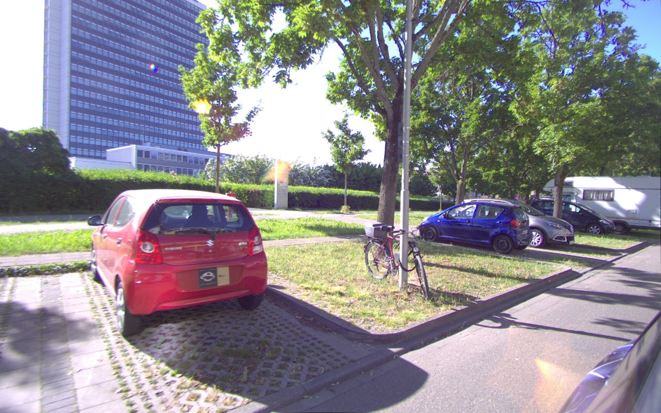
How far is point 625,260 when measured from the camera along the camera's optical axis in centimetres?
971

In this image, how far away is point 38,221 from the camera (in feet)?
32.1

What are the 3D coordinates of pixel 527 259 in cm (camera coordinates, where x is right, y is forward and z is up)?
(501, 850, -136)

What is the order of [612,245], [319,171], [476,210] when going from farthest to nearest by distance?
[319,171] > [612,245] > [476,210]

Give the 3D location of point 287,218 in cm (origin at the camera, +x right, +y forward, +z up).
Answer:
(-160, 1437, -65)

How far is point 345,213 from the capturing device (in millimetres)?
19685

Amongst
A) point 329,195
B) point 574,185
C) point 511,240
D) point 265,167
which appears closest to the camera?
point 511,240

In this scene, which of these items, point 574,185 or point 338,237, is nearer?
point 338,237

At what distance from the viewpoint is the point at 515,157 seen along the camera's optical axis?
33.9m

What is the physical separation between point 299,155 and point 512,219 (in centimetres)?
4491

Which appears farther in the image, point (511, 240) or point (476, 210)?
point (476, 210)

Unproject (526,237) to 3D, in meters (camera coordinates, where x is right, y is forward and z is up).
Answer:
(5.80, 9.90, -0.98)

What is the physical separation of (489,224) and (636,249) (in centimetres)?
605

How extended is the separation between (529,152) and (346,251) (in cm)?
3175

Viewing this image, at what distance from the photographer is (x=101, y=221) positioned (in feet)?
16.0

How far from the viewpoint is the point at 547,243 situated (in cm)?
1210

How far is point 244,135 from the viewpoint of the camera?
50.7ft

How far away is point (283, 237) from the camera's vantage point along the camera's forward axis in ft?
32.8

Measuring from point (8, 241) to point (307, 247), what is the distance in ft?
19.9

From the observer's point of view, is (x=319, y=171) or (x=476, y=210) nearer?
(x=476, y=210)

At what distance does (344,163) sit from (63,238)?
55.7ft

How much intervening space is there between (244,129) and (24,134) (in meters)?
8.42

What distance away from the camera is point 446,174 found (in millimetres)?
38434
